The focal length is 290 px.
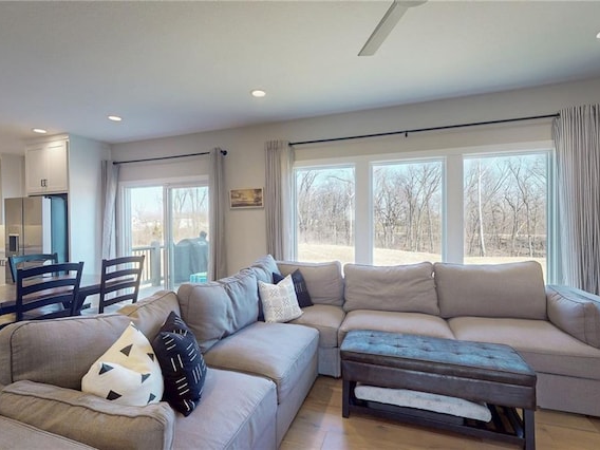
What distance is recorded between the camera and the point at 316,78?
8.83 feet

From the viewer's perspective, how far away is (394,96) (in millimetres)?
3138

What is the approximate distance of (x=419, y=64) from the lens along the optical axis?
2.49 metres

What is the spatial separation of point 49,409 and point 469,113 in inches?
152

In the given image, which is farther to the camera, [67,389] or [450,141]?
[450,141]

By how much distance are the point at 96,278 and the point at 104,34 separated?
7.37 feet

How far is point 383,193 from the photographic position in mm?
3529

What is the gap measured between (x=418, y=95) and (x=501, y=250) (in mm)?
1871

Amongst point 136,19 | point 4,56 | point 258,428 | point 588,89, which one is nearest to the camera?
point 258,428

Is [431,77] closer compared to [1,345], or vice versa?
[1,345]

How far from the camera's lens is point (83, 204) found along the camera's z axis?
4.40 metres

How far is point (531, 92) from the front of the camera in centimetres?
295

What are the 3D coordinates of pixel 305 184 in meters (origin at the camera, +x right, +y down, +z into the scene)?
(0.08, -0.53, 3.84)

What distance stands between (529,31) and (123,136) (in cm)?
487

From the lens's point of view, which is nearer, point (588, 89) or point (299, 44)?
point (299, 44)

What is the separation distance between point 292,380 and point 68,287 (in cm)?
211

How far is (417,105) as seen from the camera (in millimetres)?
3314

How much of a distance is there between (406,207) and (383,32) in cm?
217

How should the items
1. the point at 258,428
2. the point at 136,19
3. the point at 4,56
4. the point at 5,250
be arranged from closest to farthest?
the point at 258,428, the point at 136,19, the point at 4,56, the point at 5,250

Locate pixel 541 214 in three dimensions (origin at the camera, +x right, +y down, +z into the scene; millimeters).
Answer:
(2484, -103, 3048)

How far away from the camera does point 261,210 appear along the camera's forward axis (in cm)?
394

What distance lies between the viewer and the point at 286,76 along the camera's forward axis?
8.67 ft

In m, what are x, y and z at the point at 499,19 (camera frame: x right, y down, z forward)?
(1.30, -1.34, 1.93)
